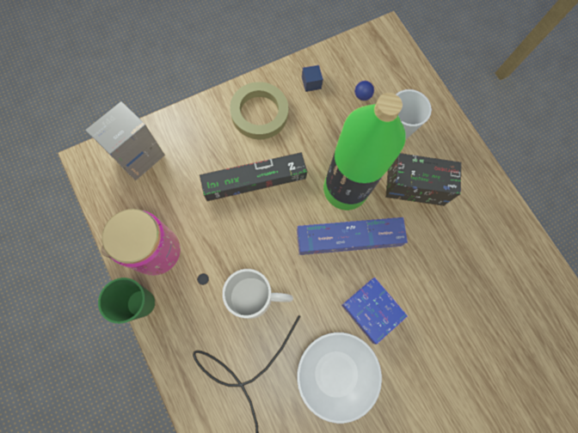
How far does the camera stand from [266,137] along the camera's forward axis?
2.609 feet

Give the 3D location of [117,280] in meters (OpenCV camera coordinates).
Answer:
(-0.264, 0.098, 0.627)

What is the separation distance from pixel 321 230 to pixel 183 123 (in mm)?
349

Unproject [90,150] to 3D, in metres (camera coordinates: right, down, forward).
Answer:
(-0.379, -0.126, 0.781)

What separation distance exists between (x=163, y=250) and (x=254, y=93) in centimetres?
36.8

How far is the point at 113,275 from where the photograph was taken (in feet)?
2.368

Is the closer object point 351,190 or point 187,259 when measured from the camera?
point 351,190

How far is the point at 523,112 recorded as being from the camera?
1803mm

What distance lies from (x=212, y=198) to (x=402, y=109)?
0.404 meters

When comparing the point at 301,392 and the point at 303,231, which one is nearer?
the point at 301,392

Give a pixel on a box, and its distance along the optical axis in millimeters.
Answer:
(351, 235), 714 millimeters

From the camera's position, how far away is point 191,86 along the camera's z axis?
70.09 inches

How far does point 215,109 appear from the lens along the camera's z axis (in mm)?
813

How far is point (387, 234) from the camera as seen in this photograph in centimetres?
71.7

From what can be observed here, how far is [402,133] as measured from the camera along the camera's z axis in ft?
1.748

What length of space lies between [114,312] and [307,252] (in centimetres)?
32.9

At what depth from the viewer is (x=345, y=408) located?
660 mm
